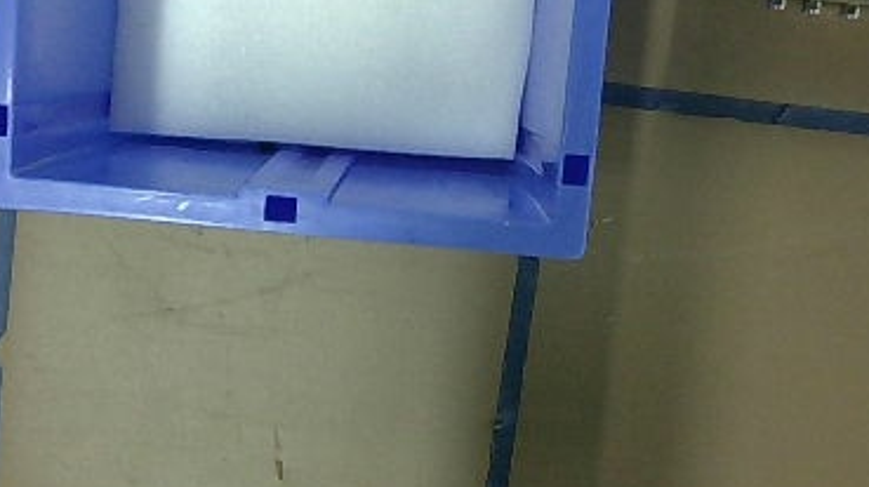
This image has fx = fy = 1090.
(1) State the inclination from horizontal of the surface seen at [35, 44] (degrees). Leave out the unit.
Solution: 88
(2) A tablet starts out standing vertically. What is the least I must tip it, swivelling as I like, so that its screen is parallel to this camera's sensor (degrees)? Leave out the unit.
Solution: 80
